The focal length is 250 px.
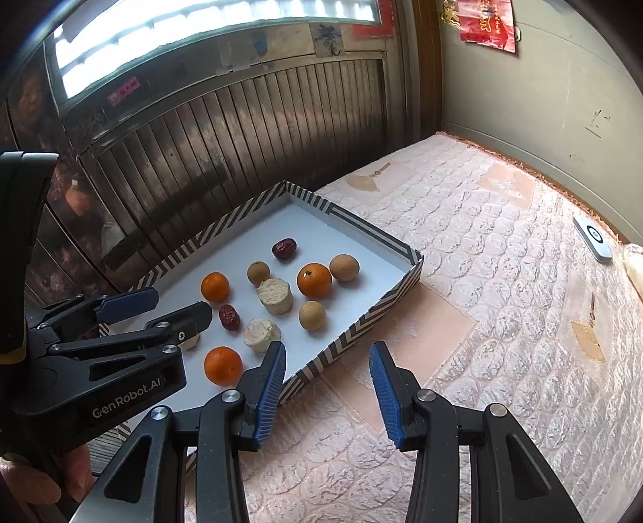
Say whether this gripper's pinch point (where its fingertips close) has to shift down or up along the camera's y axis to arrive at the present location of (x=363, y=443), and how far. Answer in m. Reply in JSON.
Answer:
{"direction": "down", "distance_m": 0.082}

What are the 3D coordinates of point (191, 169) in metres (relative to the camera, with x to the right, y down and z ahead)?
(-0.203, -0.180, 0.313)

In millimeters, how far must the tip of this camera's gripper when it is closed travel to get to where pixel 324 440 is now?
88

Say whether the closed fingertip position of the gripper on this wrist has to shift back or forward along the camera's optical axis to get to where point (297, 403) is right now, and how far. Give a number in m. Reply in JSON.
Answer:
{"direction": "forward", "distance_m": 0.055}

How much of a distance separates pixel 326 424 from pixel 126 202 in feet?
1.249

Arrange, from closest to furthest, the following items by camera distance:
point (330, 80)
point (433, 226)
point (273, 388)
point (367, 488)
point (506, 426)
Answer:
point (506, 426), point (273, 388), point (367, 488), point (433, 226), point (330, 80)

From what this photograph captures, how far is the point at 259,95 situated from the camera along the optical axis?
30.9 cm

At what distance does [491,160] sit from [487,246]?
29.4 cm

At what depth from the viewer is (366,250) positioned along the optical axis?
26.9 cm

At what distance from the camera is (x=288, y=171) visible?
0.443 m

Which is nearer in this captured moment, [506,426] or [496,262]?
[506,426]

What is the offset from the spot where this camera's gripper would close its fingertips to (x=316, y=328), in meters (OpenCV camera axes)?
(-0.007, 0.000, 0.082)

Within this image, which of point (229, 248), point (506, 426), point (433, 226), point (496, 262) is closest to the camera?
point (506, 426)

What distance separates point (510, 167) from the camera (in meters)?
0.360

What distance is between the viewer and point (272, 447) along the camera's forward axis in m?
0.164

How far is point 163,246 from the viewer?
346mm

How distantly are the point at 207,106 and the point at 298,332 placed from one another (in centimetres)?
34.7

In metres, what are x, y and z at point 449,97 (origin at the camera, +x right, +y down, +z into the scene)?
(0.376, -0.561, 0.508)

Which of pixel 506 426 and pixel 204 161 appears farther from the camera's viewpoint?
pixel 204 161

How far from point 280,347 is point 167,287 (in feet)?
0.838

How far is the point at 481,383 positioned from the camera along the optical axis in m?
0.165

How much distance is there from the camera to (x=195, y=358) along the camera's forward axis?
8.61 inches

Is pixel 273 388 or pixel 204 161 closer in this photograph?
pixel 273 388

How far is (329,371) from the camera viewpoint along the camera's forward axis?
197 millimetres

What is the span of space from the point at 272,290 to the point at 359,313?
0.084 m

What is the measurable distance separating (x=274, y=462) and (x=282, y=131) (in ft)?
1.556

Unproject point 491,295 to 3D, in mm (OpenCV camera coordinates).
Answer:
(172, 11, 211)
